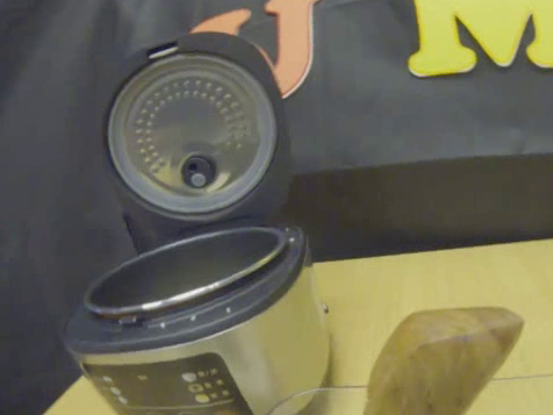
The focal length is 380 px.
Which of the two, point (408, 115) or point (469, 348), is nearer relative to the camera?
point (469, 348)

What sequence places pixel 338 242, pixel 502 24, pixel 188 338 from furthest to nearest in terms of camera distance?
pixel 338 242 → pixel 502 24 → pixel 188 338

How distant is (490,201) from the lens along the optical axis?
1.950 ft

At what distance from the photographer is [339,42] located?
26.61 inches

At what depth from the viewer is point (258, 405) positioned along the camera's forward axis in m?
0.26

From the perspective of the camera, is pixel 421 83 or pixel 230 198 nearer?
pixel 230 198

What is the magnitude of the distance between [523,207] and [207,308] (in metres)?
0.57

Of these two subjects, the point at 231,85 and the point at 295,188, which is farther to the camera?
the point at 295,188

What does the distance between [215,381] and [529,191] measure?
1.955 ft

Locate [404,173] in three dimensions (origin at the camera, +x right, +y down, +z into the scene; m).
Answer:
(0.222, -0.073, 0.652)

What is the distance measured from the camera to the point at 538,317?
0.34m

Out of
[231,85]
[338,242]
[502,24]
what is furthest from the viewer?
[338,242]

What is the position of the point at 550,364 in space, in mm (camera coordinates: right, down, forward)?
(252, 160, 262)

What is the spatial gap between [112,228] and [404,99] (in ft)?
2.62

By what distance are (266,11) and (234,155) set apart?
0.50 meters

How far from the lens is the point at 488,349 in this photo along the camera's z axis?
0.236 feet

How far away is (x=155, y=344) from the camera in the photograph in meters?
0.24

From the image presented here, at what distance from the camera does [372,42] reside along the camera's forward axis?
25.44 inches

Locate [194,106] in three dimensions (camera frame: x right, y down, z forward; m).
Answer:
(-0.103, -0.138, 0.439)

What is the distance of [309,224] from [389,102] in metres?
0.31

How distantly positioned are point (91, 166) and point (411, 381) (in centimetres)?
105.4

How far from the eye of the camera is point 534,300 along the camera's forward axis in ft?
1.26

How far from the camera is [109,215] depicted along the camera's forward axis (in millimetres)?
986
